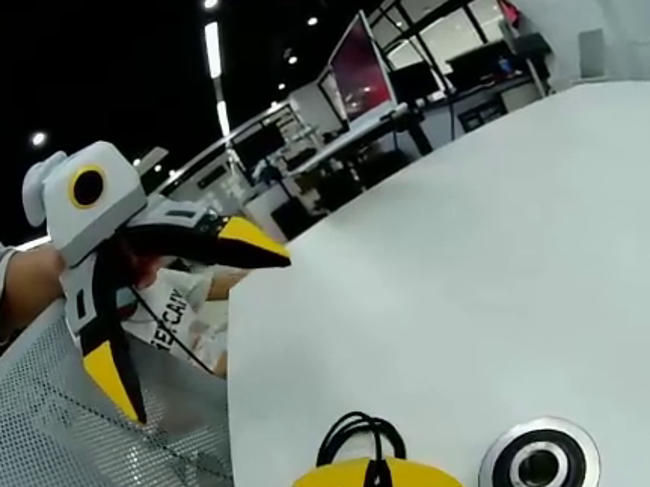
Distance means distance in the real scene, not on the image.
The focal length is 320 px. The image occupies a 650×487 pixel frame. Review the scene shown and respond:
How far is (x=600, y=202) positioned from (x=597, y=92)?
26.29 inches

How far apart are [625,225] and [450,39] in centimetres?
392.6

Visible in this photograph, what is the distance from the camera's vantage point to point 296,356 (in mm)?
240

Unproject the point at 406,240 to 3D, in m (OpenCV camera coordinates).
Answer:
(0.082, -0.004, 0.317)

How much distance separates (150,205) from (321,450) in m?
0.194

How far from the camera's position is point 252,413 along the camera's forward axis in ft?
0.673

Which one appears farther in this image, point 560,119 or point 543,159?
point 560,119

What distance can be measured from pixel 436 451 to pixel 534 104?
0.858m

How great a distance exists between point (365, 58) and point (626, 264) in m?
0.656

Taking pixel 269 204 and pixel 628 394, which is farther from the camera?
pixel 269 204

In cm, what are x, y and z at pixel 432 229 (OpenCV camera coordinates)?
(10.5, -1.5, 30.4)

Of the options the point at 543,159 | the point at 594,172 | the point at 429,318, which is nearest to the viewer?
the point at 429,318

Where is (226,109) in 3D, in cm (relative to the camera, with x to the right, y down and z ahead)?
(-148.8, -201.2, 428.6)

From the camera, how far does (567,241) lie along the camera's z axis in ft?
0.565

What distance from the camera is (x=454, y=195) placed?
1.169 ft

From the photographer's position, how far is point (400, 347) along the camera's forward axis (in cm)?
18.3

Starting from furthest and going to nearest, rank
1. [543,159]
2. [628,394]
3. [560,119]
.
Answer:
[560,119] > [543,159] > [628,394]

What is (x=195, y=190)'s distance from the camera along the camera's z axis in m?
4.594

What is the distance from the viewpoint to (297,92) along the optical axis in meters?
4.696

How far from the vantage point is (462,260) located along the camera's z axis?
8.93 inches

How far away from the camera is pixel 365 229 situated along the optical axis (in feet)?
1.363

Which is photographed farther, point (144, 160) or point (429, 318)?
point (144, 160)

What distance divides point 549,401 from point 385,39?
4767mm
